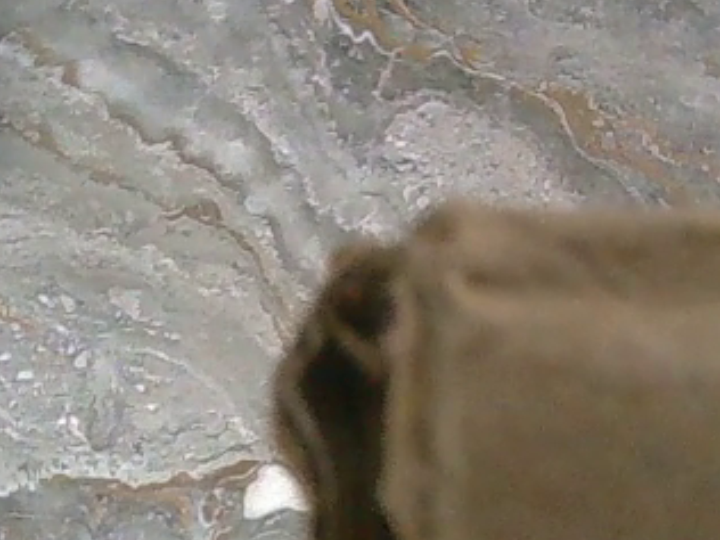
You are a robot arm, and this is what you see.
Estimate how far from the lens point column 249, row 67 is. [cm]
25.9

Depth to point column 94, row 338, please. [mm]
263

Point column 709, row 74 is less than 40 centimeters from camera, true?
Yes

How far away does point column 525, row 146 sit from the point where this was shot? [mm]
281

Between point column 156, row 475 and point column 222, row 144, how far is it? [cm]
10.1

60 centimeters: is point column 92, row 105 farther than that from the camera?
No

